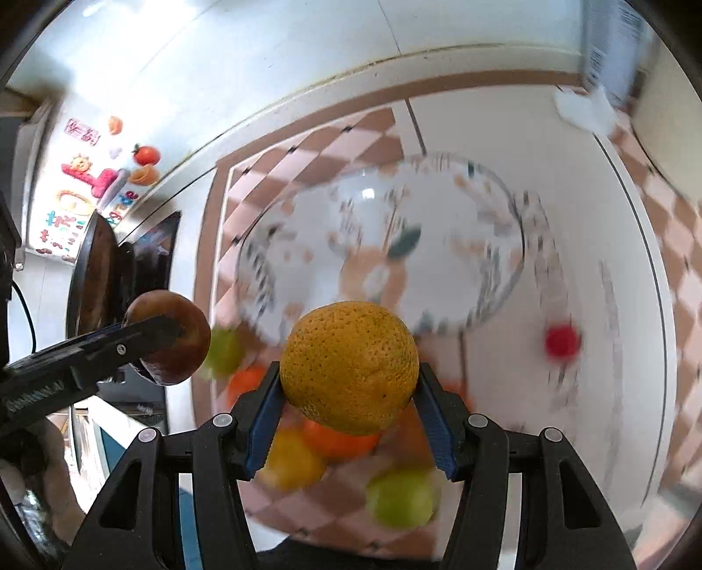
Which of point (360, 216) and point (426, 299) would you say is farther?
point (360, 216)

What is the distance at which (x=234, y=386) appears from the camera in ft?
0.746

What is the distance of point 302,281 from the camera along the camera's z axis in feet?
0.869

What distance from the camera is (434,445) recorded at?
0.250 feet

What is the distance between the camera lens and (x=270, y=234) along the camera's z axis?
0.286m

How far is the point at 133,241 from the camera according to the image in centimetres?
51.8

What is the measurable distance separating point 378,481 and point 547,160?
0.334 m

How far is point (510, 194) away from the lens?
20.6 cm

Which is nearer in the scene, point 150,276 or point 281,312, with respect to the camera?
point 281,312

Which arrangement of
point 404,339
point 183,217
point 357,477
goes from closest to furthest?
point 404,339
point 357,477
point 183,217

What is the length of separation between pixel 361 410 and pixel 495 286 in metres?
0.148

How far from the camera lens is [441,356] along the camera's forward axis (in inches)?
8.15

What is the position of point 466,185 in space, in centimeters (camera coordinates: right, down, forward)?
(10.3, -9.9, 20.8)

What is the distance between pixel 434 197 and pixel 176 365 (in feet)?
0.804

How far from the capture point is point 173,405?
12.97 inches

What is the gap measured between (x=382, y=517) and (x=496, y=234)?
24.3 cm

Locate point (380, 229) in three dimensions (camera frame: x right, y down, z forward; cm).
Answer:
(2.9, -6.3, 24.3)

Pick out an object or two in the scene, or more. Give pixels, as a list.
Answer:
- glass bowl (505, 281)
